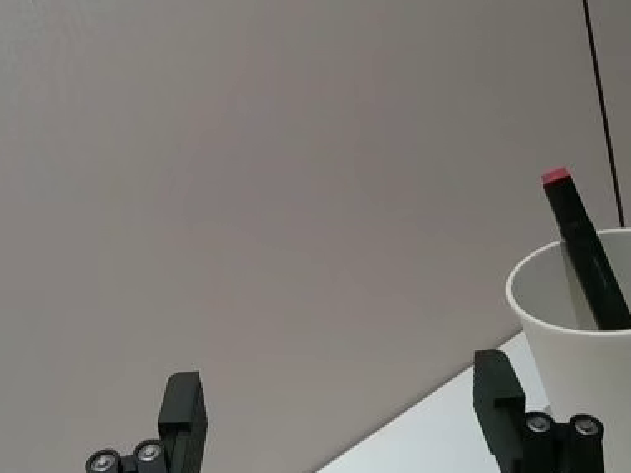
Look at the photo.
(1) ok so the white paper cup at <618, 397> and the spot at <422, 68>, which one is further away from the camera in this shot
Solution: The spot at <422, 68>
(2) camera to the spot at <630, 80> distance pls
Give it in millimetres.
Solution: 468 millimetres
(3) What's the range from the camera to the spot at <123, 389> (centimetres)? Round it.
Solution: 33 centimetres
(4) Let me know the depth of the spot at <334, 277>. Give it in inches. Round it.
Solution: 15 inches
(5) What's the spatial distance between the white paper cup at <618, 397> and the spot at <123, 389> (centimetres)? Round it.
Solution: 23 centimetres
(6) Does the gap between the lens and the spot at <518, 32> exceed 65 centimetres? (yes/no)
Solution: No
